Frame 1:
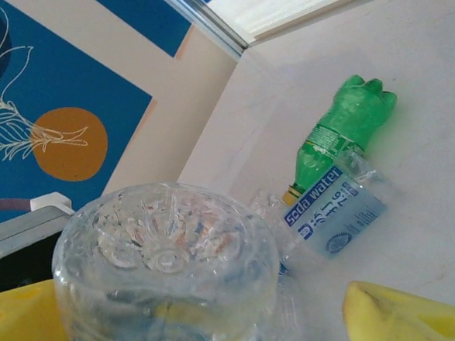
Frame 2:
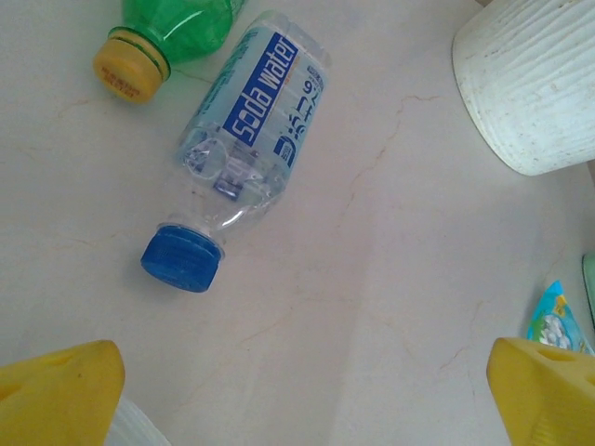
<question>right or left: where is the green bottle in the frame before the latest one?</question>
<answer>Right.</answer>
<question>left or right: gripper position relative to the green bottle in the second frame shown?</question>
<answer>Right.</answer>
